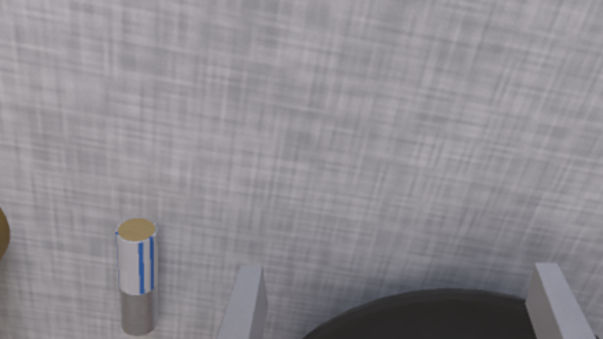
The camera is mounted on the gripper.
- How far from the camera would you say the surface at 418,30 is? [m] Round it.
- 0.17m.
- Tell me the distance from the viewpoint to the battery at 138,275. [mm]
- About 218mm.
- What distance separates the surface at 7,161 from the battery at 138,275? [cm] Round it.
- About 6cm apart.
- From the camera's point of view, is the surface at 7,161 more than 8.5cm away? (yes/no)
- yes
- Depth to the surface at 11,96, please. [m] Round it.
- 0.20m, roughly.
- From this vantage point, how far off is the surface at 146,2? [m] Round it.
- 0.17m or so.
